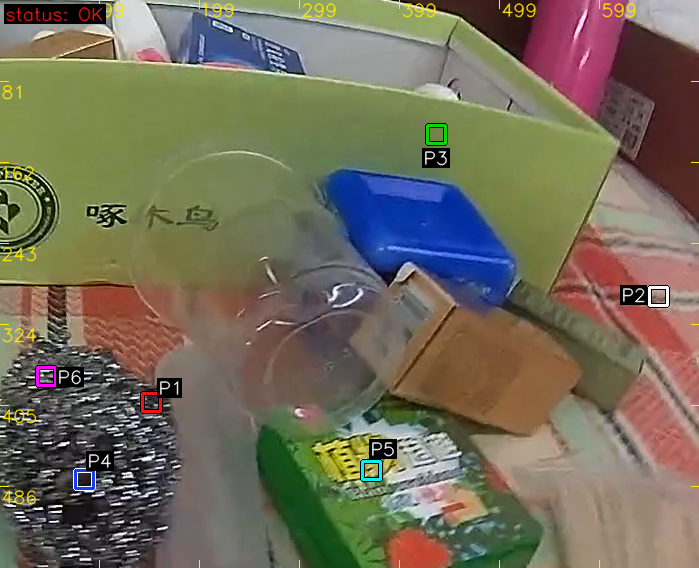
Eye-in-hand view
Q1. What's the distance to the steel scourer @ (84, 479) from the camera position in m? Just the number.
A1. 0.148

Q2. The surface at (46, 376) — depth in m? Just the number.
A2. 0.160

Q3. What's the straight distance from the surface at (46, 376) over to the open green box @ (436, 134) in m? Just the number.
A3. 0.160

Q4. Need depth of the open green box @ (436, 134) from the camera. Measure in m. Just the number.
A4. 0.257

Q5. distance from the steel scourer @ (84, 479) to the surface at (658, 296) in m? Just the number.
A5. 0.330

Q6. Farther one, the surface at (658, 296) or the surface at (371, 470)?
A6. surface at (658, 296)

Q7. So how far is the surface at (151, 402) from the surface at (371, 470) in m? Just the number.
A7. 0.060

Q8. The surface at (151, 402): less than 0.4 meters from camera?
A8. Yes.

